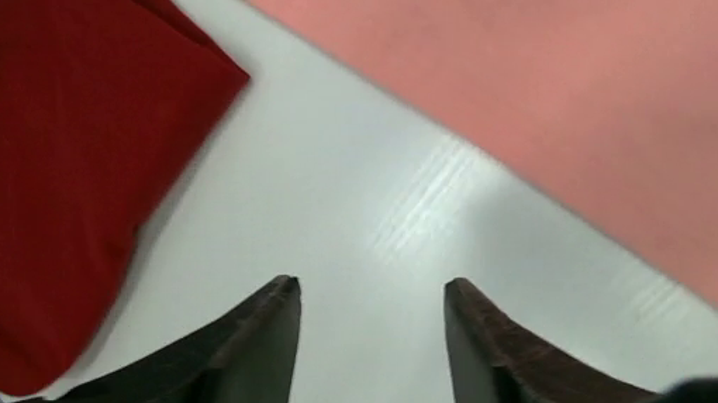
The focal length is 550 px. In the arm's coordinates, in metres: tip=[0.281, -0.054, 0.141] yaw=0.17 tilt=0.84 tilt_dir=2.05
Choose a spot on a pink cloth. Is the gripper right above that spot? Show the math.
Pink cloth: at (625, 34)
Going straight down, the gripper lands at: (463, 229)
Error right in the image: about 0.072 m
Error up in the image: about 0.087 m
Image right, in the arm's axes = (cos(yaw), sin(yaw)) = (cos(0.17), sin(0.17)) = (0.986, 0.169)
Image up, in the arm's axes = (-sin(yaw), cos(yaw)) = (-0.169, 0.986)
Move = error right * image right + error up * image up = 0.072 * (0.986, 0.169) + 0.087 * (-0.169, 0.986) = (0.056, 0.098) m
Goal = tip + move = (0.281, -0.054) + (0.056, 0.098) = (0.337, 0.044) m
Length of the move = sqrt(0.056^2 + 0.098^2) = 0.113 m
Lined up (within 0.02 m)? 0.113 >= 0.02, so no
